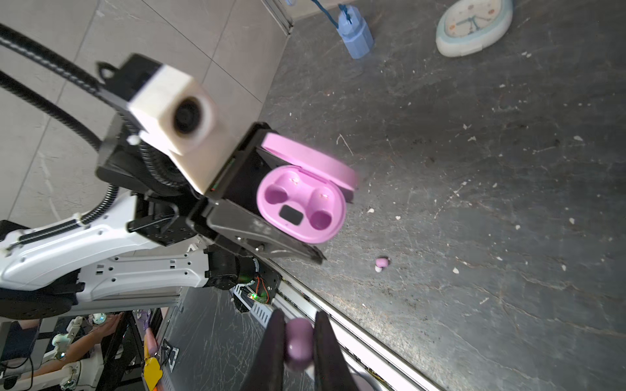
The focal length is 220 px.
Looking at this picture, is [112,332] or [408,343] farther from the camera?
[112,332]

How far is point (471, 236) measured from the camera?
0.332 meters

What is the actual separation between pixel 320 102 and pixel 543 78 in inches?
16.42

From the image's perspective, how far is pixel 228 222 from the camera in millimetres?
148

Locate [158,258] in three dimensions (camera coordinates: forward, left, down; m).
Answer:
(0.393, 0.252, 0.104)

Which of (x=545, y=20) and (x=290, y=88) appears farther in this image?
(x=290, y=88)

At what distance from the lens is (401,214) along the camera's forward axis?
39.9 cm

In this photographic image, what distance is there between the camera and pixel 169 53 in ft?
1.985

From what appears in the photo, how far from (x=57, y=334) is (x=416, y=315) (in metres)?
1.272

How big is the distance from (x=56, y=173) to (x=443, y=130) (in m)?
0.830

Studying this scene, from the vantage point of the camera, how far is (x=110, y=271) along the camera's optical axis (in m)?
0.347

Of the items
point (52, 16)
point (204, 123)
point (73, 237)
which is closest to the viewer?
point (204, 123)

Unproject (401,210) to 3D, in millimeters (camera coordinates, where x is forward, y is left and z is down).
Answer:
(402, -186, 24)

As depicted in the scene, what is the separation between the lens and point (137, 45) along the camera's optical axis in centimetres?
55.4

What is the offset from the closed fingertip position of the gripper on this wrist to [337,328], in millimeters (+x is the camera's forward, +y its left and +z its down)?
(322, -72, 185)

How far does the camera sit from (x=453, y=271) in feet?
1.097

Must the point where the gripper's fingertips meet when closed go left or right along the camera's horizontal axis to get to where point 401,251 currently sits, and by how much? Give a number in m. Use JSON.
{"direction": "right", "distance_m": 0.179}

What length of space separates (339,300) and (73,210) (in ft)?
2.183

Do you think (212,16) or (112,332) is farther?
(112,332)

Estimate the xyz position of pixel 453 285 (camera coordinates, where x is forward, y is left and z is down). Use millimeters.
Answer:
(330, -232, 127)

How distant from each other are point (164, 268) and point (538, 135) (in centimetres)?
62.3

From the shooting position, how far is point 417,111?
0.429 m

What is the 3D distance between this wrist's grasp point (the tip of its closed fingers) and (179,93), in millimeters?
115

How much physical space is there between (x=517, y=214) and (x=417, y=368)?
0.254 metres

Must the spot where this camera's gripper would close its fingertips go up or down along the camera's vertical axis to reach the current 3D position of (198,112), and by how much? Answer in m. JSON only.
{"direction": "up", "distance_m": 0.095}

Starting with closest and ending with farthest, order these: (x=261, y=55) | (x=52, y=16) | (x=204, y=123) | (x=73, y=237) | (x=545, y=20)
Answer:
1. (x=204, y=123)
2. (x=73, y=237)
3. (x=545, y=20)
4. (x=52, y=16)
5. (x=261, y=55)

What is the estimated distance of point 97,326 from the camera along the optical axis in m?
0.952
